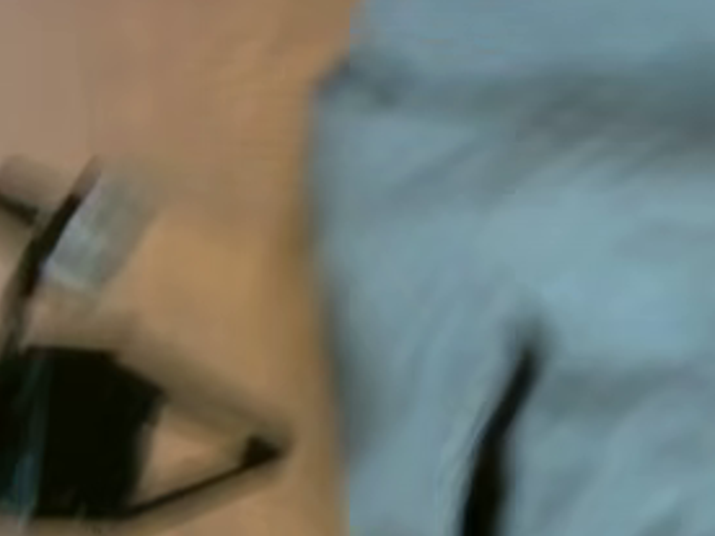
closest between the surface at (164, 3) and the surface at (563, 288): surface at (563, 288)
depth reading for the surface at (648, 293) (centimetres): 24.1
lens-to-surface at (247, 296) distance (centimetres): 54.2
